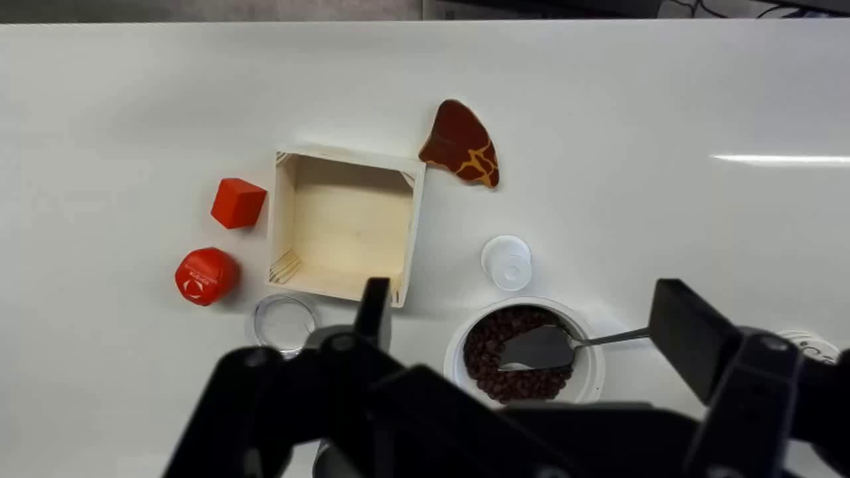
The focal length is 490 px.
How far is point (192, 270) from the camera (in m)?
0.478
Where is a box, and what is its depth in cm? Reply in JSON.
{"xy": [346, 193], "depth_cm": 49.0}
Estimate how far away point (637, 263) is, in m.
0.492
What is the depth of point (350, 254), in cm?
50.8
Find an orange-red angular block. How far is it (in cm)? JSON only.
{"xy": [240, 198], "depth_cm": 46.5}
